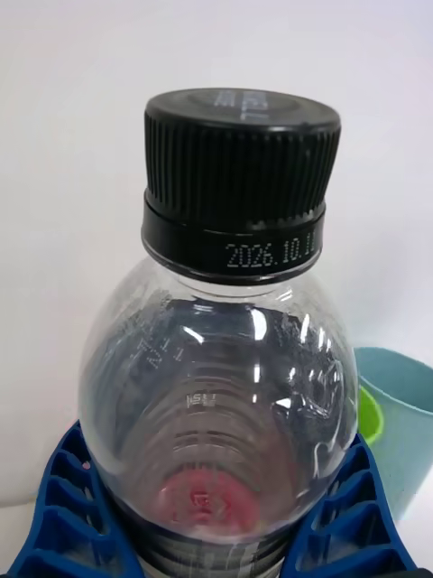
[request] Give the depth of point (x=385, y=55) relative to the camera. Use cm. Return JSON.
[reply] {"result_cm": 39.0}
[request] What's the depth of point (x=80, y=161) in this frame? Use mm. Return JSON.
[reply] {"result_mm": 322}
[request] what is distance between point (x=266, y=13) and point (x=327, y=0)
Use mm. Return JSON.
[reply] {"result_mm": 69}
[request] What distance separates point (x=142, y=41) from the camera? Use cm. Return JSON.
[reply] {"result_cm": 30.2}
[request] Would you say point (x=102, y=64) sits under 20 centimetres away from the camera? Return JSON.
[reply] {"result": false}
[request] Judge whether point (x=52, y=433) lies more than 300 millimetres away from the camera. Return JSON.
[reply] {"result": true}
